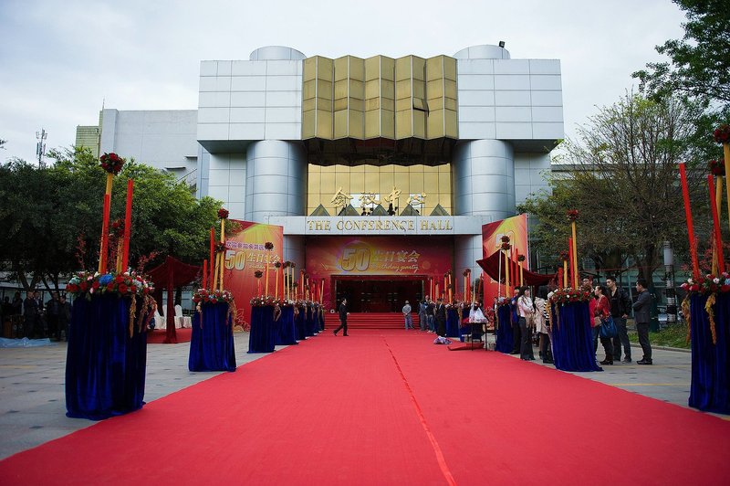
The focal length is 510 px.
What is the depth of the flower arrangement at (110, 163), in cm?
512.5
